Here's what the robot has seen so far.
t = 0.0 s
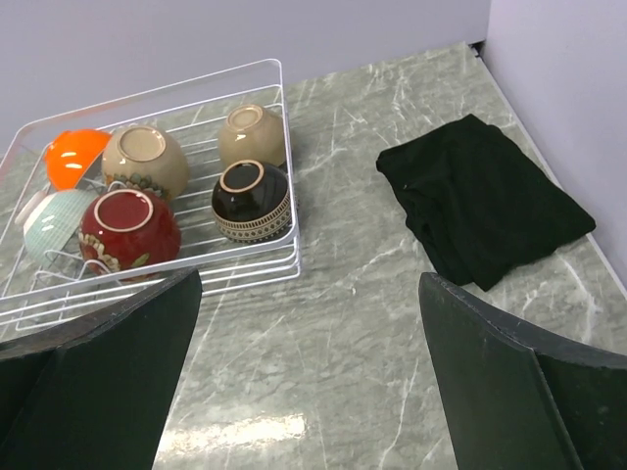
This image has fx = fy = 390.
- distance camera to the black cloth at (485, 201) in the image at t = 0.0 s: 42.9cm
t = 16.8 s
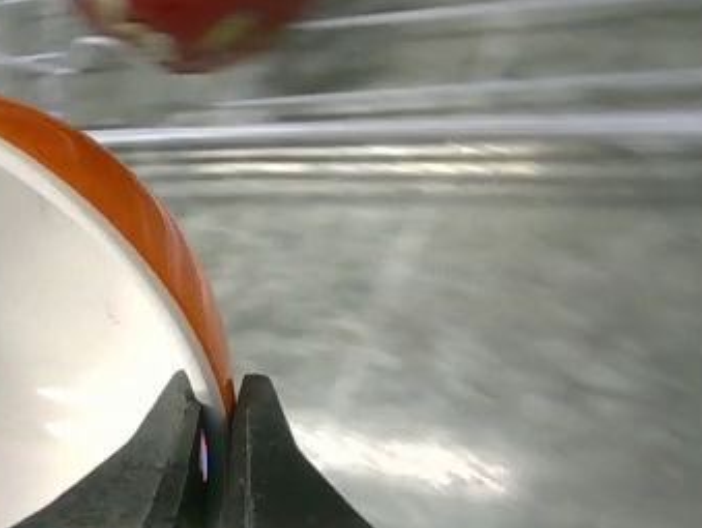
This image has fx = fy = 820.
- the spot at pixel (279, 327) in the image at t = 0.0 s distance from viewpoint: 42.9cm
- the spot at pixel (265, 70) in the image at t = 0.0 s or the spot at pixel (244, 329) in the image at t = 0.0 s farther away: The spot at pixel (265, 70) in the image at t = 0.0 s
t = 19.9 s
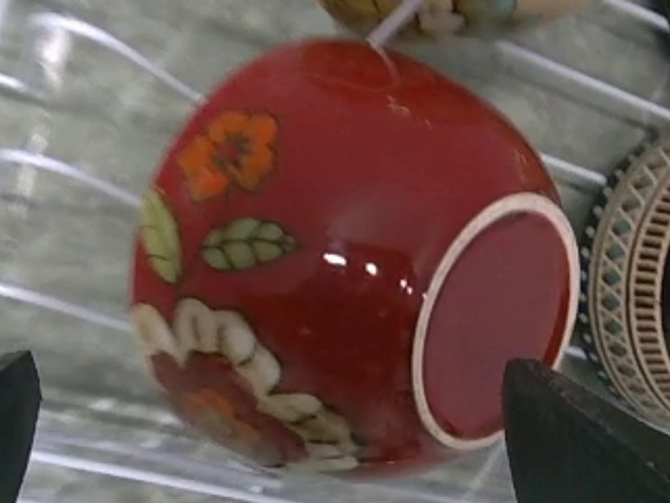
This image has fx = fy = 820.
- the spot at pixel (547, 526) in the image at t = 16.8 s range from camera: 32.4cm
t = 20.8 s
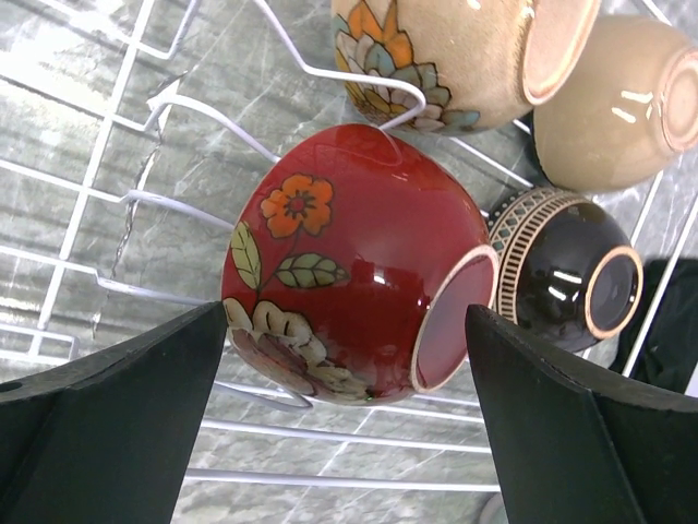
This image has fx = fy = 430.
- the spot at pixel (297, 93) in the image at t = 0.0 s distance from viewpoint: 66.4cm
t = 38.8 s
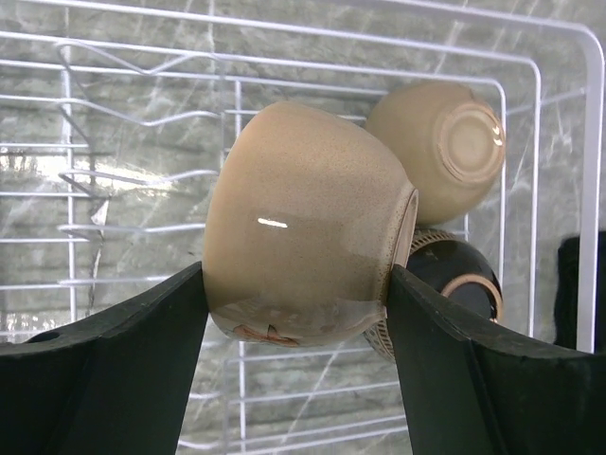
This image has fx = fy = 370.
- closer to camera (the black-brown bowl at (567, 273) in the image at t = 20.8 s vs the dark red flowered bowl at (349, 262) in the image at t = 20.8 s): The dark red flowered bowl
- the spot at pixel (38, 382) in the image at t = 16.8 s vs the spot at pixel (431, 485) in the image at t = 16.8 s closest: The spot at pixel (38, 382) in the image at t = 16.8 s
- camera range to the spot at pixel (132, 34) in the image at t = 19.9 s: 25.7cm
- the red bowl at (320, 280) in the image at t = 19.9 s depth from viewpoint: 16.4cm
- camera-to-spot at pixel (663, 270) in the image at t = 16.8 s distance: 30.8cm
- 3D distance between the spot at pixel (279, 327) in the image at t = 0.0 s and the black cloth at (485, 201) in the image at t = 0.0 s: 26.9cm
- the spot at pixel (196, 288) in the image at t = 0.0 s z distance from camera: 14.9cm
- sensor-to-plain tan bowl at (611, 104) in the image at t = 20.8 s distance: 23.1cm
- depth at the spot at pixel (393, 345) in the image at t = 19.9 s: 16.4cm
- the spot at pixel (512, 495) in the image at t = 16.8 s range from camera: 32.9cm
